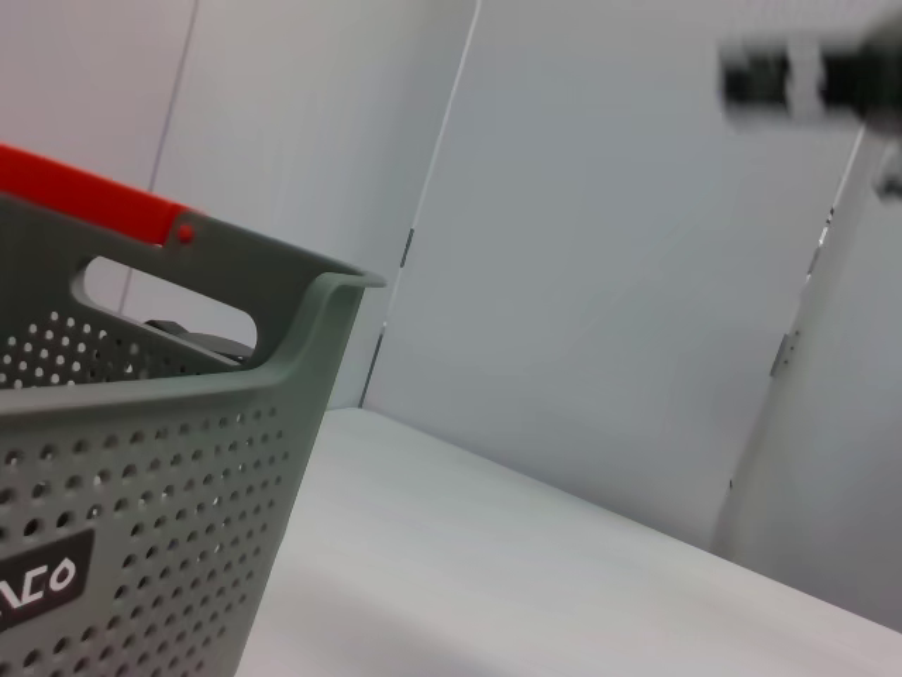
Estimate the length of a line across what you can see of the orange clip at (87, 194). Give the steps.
Actual size ≈ 2.4 cm
Edge pixels: (79, 218), (94, 174)
Size in pixels = √((94 - 79)² + (218 - 174)²) = 46 px
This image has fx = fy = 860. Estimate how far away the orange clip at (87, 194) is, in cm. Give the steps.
Depth = focal length · actual size / size in pixels = 860 · 2.4 / 46 = 44.9 cm
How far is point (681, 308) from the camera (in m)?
0.855
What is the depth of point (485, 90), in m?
0.911
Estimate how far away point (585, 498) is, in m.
0.889
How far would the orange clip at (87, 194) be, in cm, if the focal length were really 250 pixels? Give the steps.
Depth = focal length · actual size / size in pixels = 250 · 2.4 / 46 = 13.0 cm
